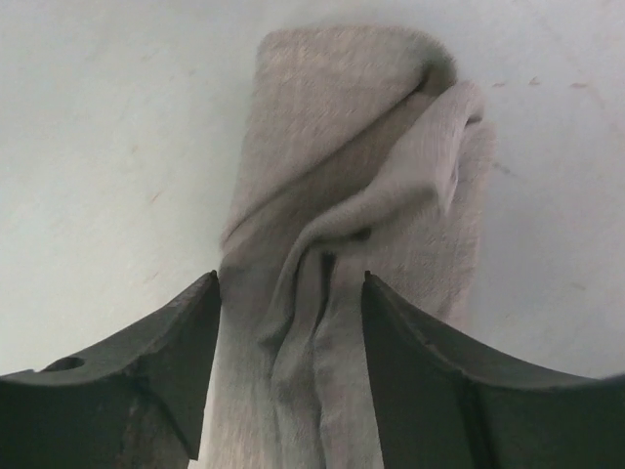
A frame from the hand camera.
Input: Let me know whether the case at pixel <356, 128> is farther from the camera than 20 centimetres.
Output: no
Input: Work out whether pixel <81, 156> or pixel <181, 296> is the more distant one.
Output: pixel <81, 156>
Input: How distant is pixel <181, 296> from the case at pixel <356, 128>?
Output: about 7.6 centimetres
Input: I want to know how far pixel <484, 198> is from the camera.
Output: about 17.2 centimetres
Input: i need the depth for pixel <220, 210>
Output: about 16.1 centimetres
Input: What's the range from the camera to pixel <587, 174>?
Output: about 18.0 centimetres
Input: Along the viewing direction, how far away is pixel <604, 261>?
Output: about 18.3 centimetres
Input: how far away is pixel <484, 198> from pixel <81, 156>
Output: about 15.7 centimetres
